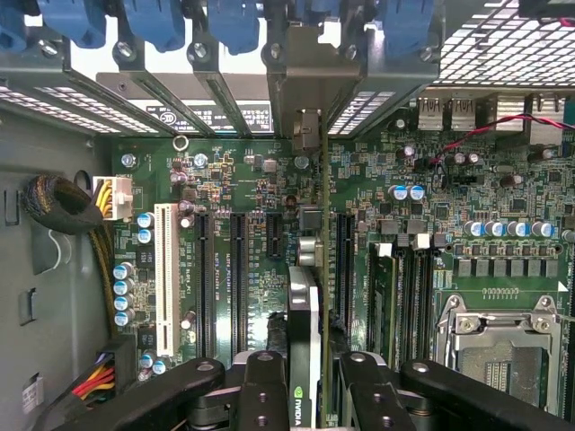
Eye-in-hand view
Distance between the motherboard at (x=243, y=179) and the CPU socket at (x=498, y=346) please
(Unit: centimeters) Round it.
That's roughly 18 centimeters.

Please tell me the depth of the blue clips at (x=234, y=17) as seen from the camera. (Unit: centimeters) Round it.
8 centimeters, roughly.

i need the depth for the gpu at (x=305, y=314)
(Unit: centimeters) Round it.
The camera is 12 centimeters from the gpu at (x=305, y=314).

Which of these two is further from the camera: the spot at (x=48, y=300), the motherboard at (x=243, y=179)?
The motherboard at (x=243, y=179) is further away.

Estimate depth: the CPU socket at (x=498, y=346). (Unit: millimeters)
211 millimeters or so.

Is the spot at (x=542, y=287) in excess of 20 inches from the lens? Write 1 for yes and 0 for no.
0

